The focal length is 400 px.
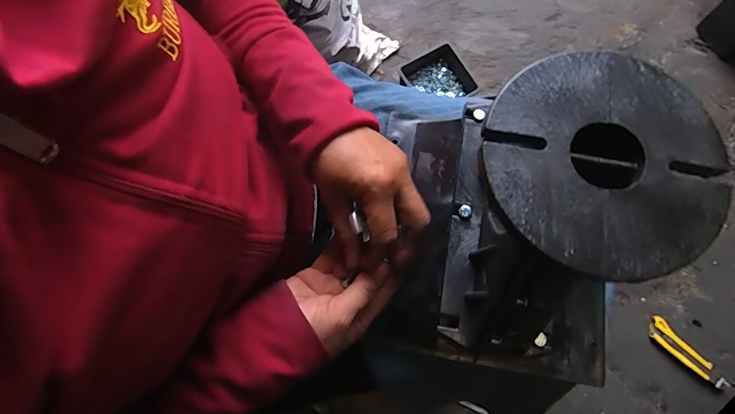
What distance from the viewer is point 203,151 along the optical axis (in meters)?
0.230

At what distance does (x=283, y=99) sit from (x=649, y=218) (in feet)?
0.794

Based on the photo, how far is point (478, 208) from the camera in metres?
0.336

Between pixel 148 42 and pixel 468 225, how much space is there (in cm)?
25.5

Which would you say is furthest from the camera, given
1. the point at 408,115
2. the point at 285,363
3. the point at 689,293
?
the point at 689,293

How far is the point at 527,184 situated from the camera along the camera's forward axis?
193mm

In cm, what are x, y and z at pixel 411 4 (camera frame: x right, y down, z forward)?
(11.0, -51.3, 101.2)

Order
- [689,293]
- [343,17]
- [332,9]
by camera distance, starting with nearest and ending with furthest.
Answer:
1. [332,9]
2. [343,17]
3. [689,293]

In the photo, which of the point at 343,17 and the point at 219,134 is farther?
the point at 343,17

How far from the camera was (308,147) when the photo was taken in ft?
0.979

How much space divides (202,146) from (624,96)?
22.8 centimetres

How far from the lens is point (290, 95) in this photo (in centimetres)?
30.2

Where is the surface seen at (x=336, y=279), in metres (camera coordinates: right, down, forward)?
(-0.027, 0.062, 0.351)

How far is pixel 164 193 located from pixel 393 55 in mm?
836

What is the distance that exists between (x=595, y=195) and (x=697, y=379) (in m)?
0.857

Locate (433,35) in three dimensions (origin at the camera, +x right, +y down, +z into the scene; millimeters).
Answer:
(162, -421, 982)

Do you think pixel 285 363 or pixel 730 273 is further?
pixel 730 273

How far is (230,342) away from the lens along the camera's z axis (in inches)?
11.30

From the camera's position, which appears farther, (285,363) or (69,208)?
(285,363)

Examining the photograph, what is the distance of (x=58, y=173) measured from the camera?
0.606ft

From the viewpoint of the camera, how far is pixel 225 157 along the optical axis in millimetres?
251

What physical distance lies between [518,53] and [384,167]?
0.837m

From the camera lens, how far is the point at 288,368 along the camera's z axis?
0.943ft
